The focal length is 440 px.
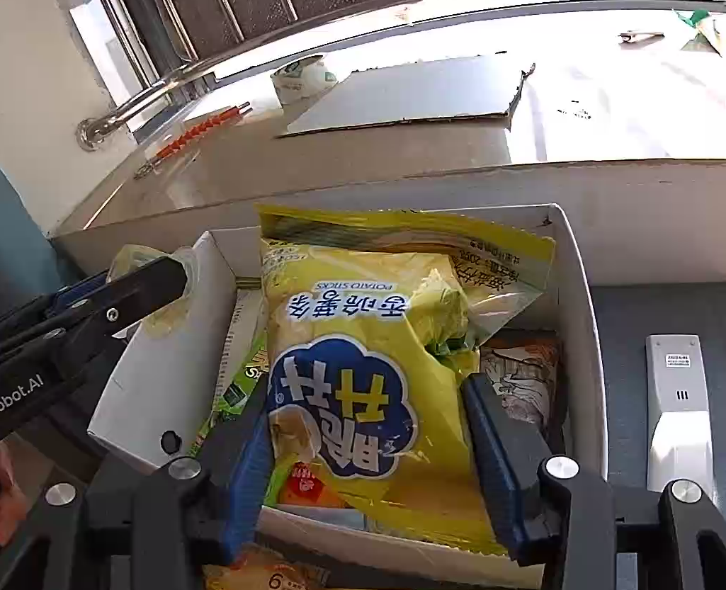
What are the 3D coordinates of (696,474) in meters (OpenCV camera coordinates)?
(0.192, 0.107, 0.182)

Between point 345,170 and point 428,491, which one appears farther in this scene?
point 345,170

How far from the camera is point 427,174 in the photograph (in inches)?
12.67

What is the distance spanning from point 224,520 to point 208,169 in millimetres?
499

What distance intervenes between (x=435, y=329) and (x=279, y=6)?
777mm

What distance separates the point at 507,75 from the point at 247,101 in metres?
0.479

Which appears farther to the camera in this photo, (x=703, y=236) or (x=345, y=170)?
(x=345, y=170)

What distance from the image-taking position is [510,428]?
88 millimetres

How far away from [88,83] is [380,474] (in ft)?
2.914

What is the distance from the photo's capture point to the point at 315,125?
0.476 metres

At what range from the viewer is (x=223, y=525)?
0.226 feet

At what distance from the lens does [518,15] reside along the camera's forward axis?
2.080 ft

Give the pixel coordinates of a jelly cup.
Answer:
[144,258]

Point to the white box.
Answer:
(580,322)

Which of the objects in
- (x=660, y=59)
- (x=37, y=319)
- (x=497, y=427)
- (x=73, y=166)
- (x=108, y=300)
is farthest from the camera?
(x=73, y=166)

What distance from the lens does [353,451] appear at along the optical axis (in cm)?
10.4

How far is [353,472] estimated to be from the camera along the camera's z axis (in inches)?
4.18

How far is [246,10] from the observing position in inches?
26.47

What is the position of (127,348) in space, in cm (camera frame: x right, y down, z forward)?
(-16.9, 4.0, 28.1)

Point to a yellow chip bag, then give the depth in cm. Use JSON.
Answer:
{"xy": [371, 350], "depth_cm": 9.8}
